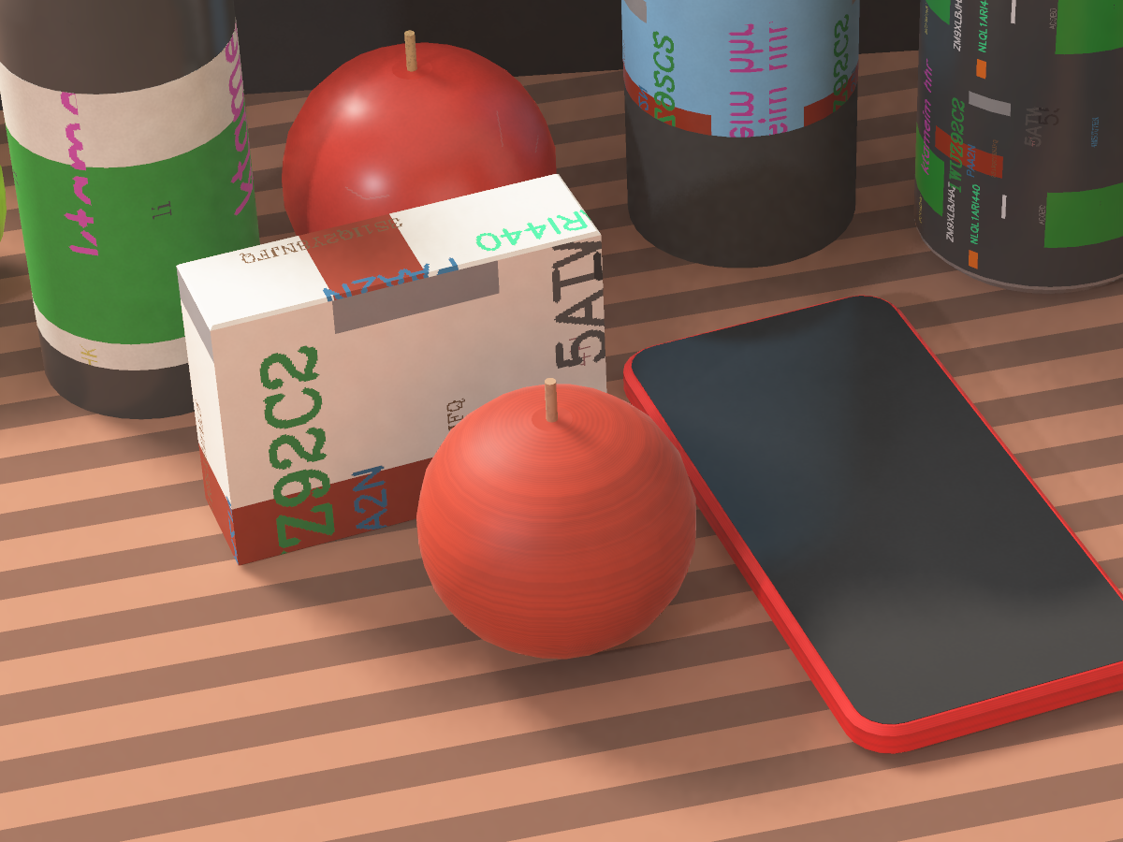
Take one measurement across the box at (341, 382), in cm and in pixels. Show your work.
True size ≈ 9.6 cm
Endpoints: (196, 418), (603, 320)
Apparent size = √((603 − 196)² + (418 − 320)²) = 419 px
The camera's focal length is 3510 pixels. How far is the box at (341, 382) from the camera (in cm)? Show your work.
Depth = focal length × true size / apparent size = 3510 × 9.6 / 419 = 80.4 cm
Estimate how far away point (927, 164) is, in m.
0.88
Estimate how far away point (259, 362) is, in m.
0.78
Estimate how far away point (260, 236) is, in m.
0.92
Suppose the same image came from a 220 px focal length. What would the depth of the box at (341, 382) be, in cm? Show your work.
Depth = focal length × true size / apparent size = 220 × 9.6 / 419 = 5.0 cm
